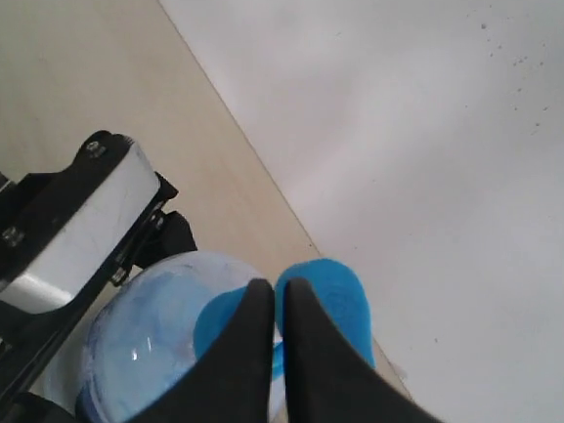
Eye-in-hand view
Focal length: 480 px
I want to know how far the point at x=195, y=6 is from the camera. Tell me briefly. Approximately 0.587 m.
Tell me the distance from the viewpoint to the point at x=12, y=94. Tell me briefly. Depth: 0.430 m.
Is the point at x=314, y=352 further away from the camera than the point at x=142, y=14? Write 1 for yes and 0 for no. 0
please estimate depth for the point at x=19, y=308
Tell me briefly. Estimated at 0.172 m.
